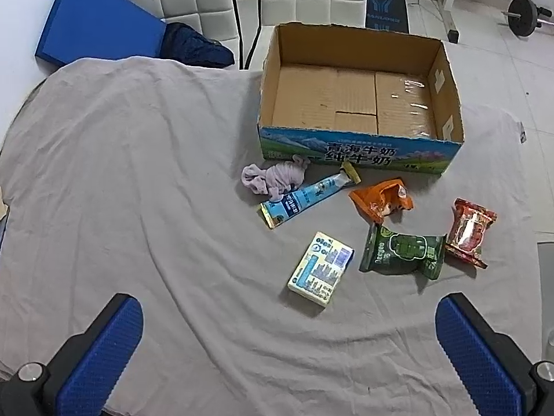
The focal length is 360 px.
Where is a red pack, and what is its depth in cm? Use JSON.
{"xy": [470, 232], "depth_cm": 51.4}
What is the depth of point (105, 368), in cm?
8.7
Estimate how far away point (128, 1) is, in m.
0.90
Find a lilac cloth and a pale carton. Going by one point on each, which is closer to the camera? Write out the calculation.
Lilac cloth: at (274, 177), depth ≈ 55.6 cm
Pale carton: at (321, 270), depth ≈ 48.2 cm
Depths: 48.2 < 55.6
Closer to the camera: pale carton
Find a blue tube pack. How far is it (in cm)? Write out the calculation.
Location: (306, 198)
Opposite edges: (264, 218), (355, 170)
Size in the image = sqrt((355 - 264)^2 + (218 - 170)^2) = 103 px
Real size ≈ 16.7 cm
Distance from the camera = focal length * real size / size in the image = 360 * 16.7 / 103 = 58.4 cm
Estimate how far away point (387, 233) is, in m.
0.53
